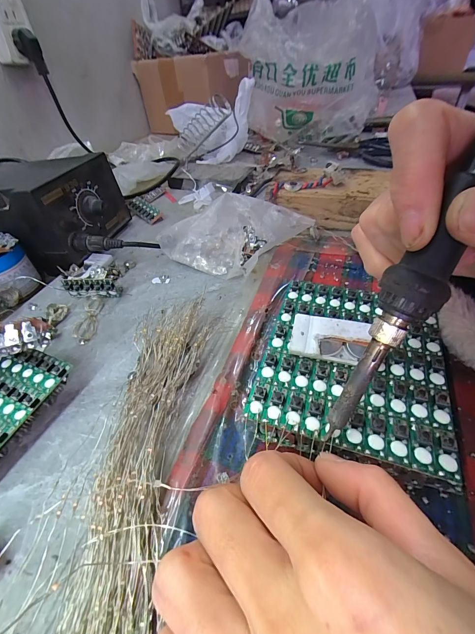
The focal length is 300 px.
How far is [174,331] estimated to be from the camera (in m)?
0.213

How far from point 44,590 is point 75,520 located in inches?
1.02

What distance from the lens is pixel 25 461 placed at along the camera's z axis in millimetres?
175

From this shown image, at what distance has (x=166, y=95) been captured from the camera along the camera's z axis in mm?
655

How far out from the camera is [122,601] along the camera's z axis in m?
0.122

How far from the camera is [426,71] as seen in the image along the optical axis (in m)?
1.131

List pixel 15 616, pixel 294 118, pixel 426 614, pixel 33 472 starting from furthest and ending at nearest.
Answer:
pixel 294 118 → pixel 33 472 → pixel 15 616 → pixel 426 614

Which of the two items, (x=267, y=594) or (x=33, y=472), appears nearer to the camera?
(x=267, y=594)

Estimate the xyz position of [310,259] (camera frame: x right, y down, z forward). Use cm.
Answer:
(7.1, -5.6, 29.2)

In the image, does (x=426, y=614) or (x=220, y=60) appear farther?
(x=220, y=60)

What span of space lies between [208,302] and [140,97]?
65.6 cm

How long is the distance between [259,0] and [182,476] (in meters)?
0.680

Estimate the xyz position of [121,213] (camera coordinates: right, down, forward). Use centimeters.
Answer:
(-14.0, -12.5, 36.0)

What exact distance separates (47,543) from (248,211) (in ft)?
0.851

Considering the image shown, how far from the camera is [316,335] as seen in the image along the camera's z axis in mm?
171

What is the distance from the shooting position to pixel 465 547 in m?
0.133

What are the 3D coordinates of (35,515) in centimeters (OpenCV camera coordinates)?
(-10.1, 9.9, 15.5)

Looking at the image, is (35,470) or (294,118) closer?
(35,470)

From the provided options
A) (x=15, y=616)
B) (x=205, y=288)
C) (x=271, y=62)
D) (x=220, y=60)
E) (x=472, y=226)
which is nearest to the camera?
(x=472, y=226)

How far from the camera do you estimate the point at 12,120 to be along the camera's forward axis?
0.445 metres

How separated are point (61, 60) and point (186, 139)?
302 millimetres

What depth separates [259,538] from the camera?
0.094 metres

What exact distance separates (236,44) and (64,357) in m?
0.763
